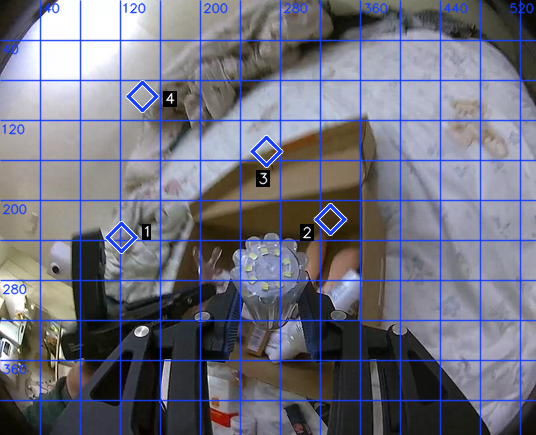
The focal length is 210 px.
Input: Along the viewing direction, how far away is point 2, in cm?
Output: 23.0 cm
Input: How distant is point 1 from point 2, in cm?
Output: 61.2 cm
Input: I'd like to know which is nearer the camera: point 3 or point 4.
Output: point 3
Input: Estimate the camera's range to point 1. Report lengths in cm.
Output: 52.5 cm
